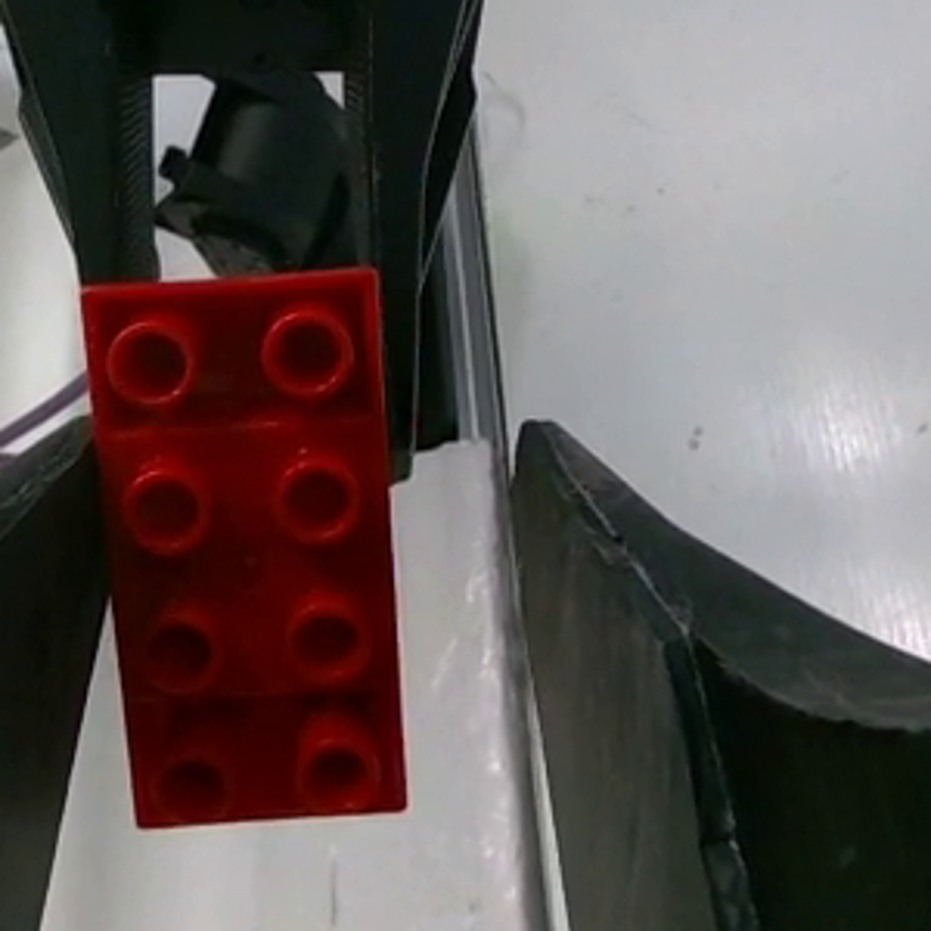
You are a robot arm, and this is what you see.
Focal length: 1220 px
What width must the gripper clear to close on the red brick @ (x=259, y=544)? Tell me briefly.

3.0 centimeters or so.

What's the real length of the red brick @ (x=259, y=544), longest dimension? Tell me briefly.

It comes to about 5.9 centimeters.

